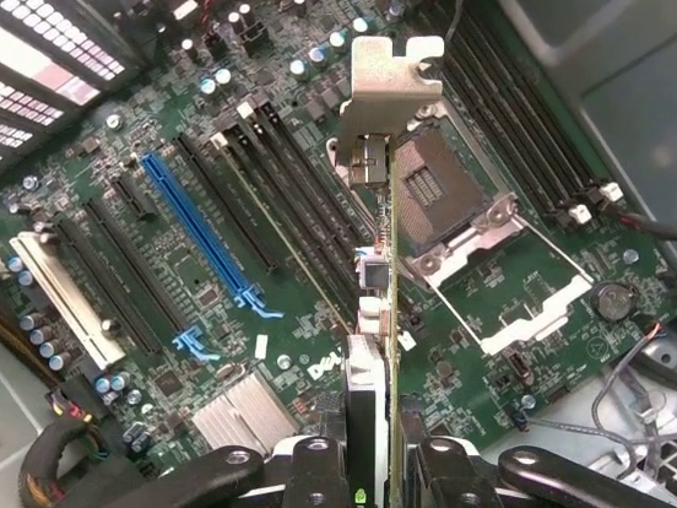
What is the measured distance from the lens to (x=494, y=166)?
271mm

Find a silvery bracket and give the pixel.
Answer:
(390, 80)

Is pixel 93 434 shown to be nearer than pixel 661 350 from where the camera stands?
Yes

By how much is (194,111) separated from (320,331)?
0.469 feet

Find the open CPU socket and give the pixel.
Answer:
(444,190)

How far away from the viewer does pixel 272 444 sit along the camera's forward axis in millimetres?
265

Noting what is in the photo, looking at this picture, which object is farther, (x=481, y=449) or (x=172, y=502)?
(x=481, y=449)

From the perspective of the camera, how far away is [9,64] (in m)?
0.21

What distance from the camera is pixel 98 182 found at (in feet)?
0.90

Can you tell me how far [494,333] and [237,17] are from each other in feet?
0.73

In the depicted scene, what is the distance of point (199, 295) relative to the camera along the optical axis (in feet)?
0.90

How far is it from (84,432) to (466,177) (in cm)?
23.4

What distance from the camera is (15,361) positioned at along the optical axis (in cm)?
26.3

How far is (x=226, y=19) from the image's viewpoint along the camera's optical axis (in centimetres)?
26.8

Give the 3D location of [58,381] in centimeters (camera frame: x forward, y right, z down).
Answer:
(27.2, -15.9, 7.2)

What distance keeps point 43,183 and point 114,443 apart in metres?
0.15

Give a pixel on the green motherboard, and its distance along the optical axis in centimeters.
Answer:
[215, 331], 27.3 centimeters

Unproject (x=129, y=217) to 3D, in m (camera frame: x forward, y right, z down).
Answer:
(0.273, -0.118, -0.020)

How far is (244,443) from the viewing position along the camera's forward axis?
266 millimetres

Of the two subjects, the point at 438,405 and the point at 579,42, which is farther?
the point at 438,405
